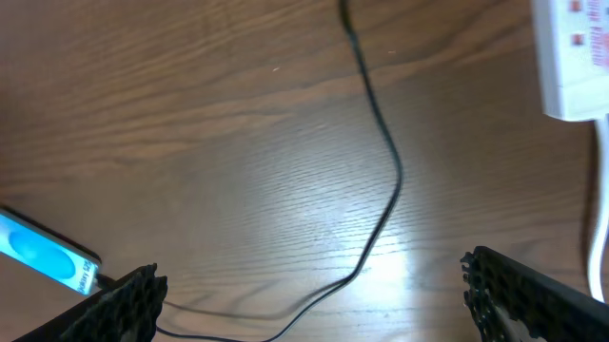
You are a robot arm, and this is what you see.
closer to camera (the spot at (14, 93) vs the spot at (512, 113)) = the spot at (512, 113)
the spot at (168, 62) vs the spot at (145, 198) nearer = the spot at (168, 62)
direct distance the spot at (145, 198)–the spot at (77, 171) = 0.083 metres
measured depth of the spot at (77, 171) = 0.347 metres
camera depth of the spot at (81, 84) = 0.307 metres
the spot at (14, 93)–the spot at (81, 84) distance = 0.083 metres
